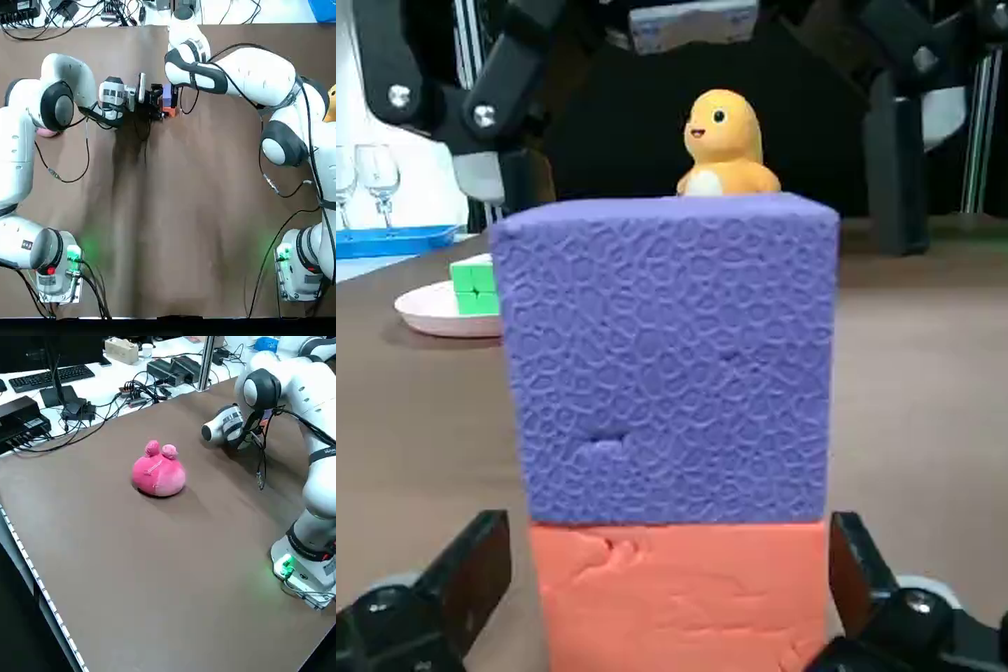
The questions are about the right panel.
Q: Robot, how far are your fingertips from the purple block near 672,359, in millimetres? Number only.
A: 75
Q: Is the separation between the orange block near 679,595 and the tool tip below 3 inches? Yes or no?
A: yes
